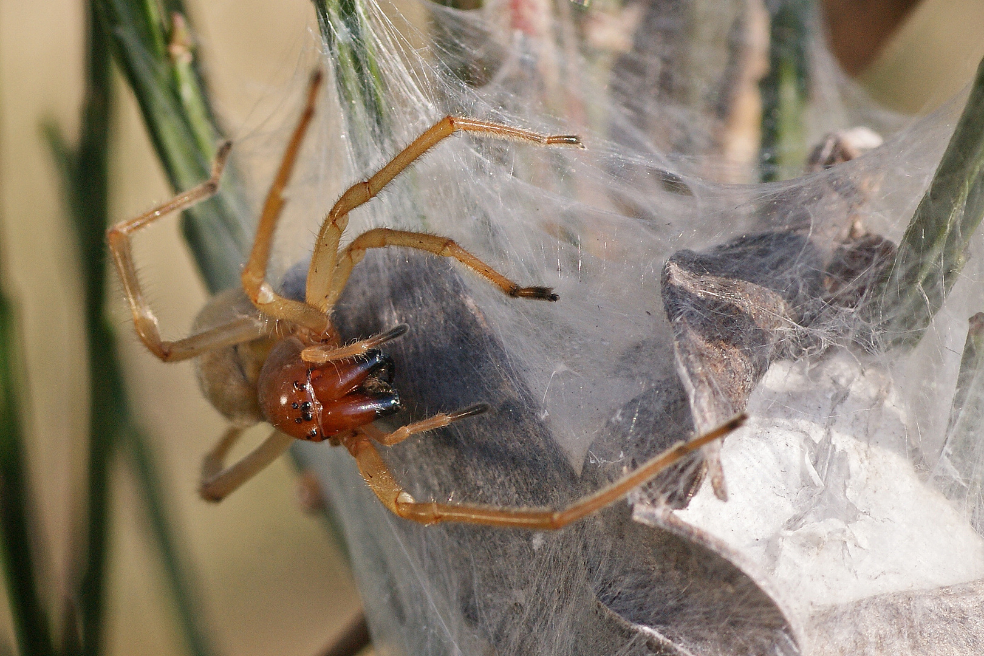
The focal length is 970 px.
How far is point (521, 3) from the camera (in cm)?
5.1
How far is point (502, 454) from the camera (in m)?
0.038
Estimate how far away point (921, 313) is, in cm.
3.4
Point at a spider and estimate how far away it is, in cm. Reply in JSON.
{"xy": [314, 357], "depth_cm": 4.2}
